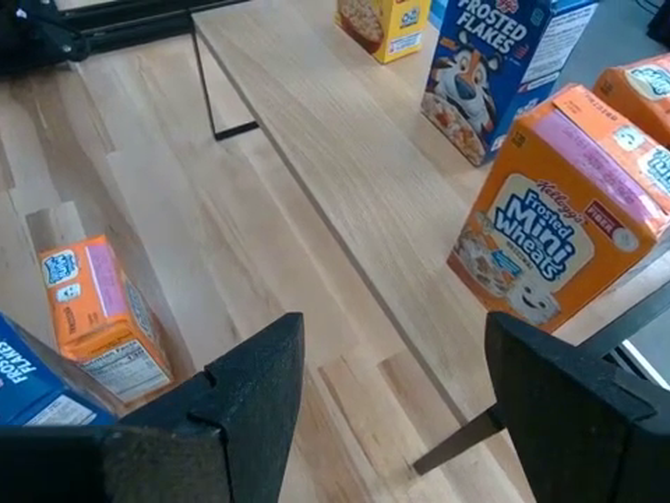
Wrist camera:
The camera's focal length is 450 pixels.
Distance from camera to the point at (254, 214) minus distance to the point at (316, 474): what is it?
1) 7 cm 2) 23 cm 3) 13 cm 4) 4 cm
3

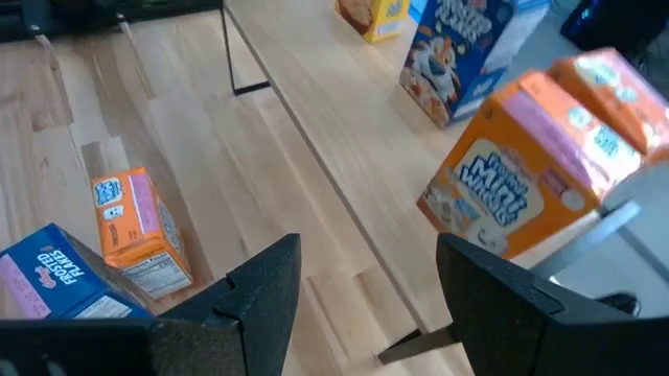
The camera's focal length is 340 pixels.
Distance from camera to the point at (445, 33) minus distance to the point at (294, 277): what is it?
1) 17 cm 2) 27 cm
1

